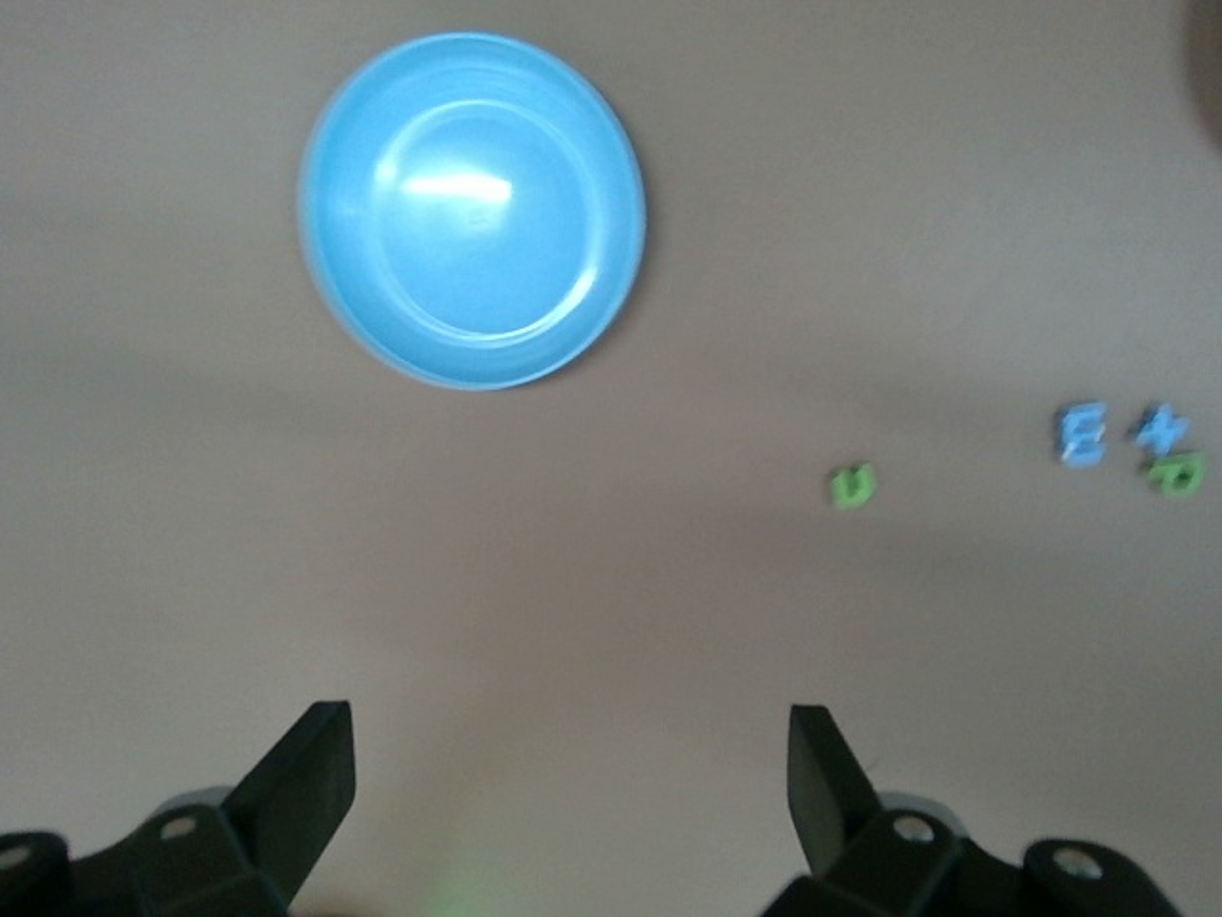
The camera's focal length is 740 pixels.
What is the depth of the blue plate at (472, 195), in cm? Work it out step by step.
Physical size ≈ 20.2 cm
Edges: (300, 211), (644, 211)
Size in the image = 644 - 300 = 344 px
Depth = focal length · physical size / size in the image = 740 · 20.2 / 344 = 43.5 cm
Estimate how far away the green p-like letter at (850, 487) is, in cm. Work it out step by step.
Physical size ≈ 3.0 cm
Edges: (831, 492), (875, 481)
Size in the image = √((875 - 831)² + (492 - 481)²) = 45 px
Depth = focal length · physical size / size in the image = 740 · 3.0 / 45 = 49.3 cm
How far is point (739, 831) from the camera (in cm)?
57.2
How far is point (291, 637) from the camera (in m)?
0.537
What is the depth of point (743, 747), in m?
0.551
